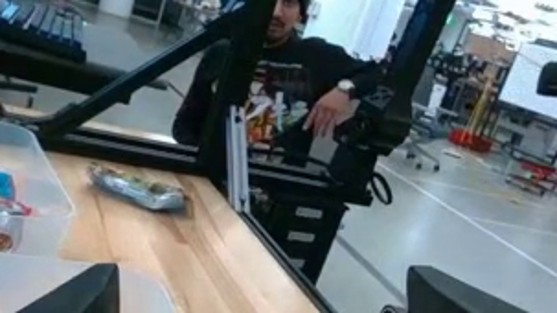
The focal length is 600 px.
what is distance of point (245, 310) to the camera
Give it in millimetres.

About 537 mm.

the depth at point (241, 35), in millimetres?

About 814 mm.

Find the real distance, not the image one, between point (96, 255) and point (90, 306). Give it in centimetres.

About 48.4 cm.

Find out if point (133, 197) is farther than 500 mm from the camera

Yes.

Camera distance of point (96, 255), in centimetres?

About 53.7 cm.

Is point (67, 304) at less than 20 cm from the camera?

Yes.

